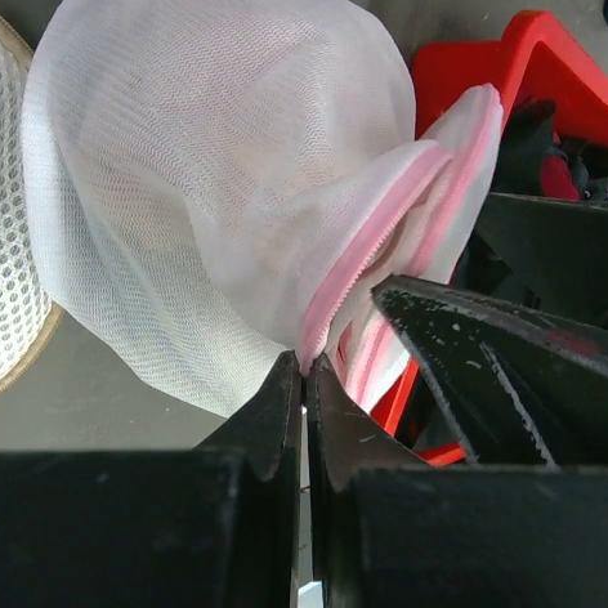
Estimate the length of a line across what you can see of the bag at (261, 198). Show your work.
Actual span ≈ 13.4 cm
Edge pixels: (29, 82), (411, 273)
Apparent span = √((411 − 29)² + (273 − 82)²) = 427 px
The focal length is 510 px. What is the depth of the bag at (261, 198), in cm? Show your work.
Distance = focal length × actual span ÷ apparent span = 510 × 13.4 ÷ 427 = 16.0 cm
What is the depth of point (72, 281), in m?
0.17
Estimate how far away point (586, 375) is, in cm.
11.8
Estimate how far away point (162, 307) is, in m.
0.16
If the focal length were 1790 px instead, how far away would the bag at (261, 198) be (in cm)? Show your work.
Distance = focal length × actual span ÷ apparent span = 1790 × 13.4 ÷ 427 = 56.2 cm
